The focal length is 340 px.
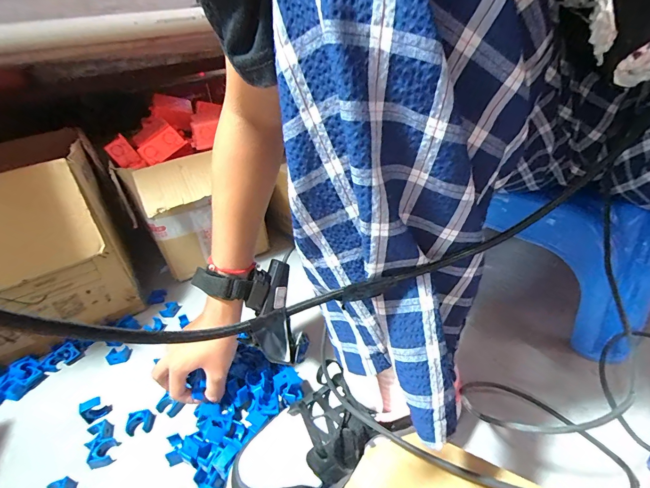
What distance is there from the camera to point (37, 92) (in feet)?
2.383

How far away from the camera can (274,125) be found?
33.3 cm

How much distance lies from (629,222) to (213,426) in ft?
1.705

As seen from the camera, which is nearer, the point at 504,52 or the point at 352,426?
the point at 504,52

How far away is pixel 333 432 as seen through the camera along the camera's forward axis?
0.313 m

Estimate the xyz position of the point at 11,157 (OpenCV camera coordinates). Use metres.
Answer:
(-0.664, -0.184, 0.728)

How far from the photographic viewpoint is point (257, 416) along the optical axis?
1.296 feet

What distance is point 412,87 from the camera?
5.94 inches

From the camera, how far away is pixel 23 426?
0.452m

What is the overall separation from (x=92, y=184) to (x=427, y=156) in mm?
558

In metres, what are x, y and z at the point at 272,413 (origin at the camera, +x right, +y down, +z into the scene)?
(-0.060, 0.194, 0.394)

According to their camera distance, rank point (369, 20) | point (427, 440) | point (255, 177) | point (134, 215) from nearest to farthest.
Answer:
point (369, 20), point (427, 440), point (255, 177), point (134, 215)

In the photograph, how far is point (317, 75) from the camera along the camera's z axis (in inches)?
6.67

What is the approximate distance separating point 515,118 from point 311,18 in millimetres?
117

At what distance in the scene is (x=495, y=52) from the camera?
15.6 centimetres

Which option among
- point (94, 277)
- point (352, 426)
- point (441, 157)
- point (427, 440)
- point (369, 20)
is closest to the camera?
point (369, 20)

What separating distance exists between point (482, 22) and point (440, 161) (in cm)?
6.0

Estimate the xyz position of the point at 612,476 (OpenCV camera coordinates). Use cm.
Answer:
(26.4, 21.3, 31.5)

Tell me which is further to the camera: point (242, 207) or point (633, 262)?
point (633, 262)

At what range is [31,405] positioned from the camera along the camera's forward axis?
0.475m

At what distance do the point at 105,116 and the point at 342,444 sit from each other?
1.239m

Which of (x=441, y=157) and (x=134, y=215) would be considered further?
(x=134, y=215)

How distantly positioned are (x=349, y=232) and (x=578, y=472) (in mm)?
332
